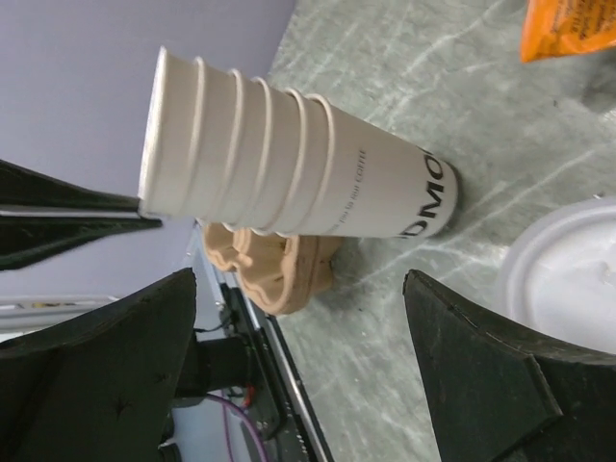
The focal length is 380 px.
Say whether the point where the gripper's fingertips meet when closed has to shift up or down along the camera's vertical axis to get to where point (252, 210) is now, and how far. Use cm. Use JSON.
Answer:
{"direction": "up", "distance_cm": 2.8}

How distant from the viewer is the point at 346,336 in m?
0.358

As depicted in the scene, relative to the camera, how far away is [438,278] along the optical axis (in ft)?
0.915

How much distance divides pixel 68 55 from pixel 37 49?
30mm

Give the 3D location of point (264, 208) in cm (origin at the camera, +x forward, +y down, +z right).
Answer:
(19.4, -1.1, -2.6)

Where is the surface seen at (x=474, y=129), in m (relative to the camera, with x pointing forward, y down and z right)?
(0.261, -0.069, 0.110)

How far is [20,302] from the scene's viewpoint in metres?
0.650

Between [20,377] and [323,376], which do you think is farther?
[323,376]

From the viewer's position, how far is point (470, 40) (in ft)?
0.873

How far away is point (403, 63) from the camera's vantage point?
315mm

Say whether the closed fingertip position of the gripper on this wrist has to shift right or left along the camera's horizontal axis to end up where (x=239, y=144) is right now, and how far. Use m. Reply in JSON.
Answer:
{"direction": "left", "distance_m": 0.029}

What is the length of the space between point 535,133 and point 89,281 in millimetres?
737

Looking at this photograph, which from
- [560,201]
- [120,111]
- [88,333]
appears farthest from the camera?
[120,111]

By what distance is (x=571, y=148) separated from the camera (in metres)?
0.212

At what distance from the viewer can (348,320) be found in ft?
1.169

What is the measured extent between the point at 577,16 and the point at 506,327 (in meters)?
0.150

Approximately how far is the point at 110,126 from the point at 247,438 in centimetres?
45.8

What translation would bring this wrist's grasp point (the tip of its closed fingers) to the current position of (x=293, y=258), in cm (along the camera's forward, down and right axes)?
(16.4, 0.6, -1.3)

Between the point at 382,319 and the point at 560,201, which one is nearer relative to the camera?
the point at 560,201

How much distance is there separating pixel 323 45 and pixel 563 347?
1.327ft

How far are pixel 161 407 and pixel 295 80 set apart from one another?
0.412 metres

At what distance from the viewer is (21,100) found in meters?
0.446

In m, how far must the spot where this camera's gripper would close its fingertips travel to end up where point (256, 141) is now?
0.069

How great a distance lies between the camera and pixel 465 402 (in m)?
0.090

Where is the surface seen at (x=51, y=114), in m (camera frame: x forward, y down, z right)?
(0.469, -0.144, -0.331)

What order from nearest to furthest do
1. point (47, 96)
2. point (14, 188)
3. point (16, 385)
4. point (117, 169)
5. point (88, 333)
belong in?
point (16, 385), point (88, 333), point (14, 188), point (47, 96), point (117, 169)

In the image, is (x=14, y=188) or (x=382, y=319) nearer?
(x=14, y=188)
